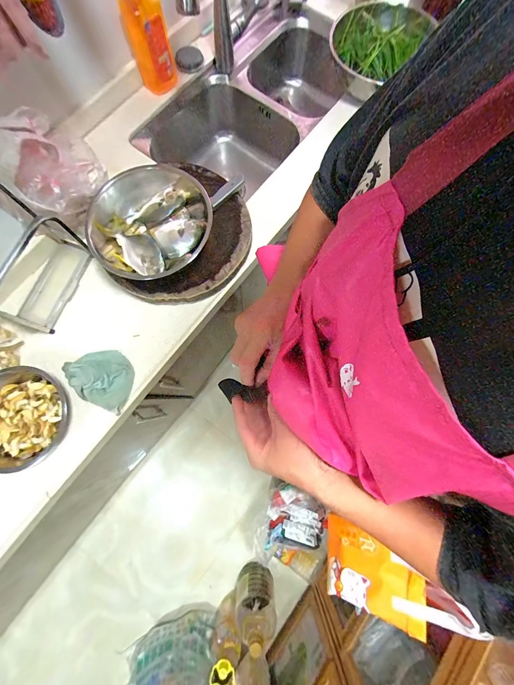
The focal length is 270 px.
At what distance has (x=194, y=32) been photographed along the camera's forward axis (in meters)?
0.806

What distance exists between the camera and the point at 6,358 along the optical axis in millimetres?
595

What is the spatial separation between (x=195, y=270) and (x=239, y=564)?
137.5 cm

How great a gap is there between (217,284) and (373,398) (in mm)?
481

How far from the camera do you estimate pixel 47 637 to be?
3.623 feet

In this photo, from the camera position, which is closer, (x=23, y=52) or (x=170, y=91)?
(x=23, y=52)

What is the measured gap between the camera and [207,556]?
1249 mm

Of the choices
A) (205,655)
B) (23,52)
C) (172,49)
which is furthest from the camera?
(205,655)

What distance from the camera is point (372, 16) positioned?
780mm

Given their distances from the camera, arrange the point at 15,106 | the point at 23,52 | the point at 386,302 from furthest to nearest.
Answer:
the point at 15,106
the point at 23,52
the point at 386,302

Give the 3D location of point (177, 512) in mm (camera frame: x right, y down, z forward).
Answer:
(-369, 790, 1234)

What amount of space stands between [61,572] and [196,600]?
1.999ft

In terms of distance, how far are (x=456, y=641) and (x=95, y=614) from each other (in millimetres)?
1347

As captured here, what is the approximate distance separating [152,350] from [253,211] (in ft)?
1.556

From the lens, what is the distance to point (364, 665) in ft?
2.584

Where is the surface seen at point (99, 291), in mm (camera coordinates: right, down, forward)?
(-384, -125, 650)

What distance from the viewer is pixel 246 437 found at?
0.341 m

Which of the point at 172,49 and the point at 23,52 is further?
the point at 172,49

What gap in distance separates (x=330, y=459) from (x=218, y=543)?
129.2 centimetres

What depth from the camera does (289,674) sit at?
1003mm

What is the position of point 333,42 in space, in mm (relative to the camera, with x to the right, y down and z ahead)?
(216, -844, 750)

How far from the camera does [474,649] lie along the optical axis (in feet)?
1.958

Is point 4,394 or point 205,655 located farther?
point 205,655
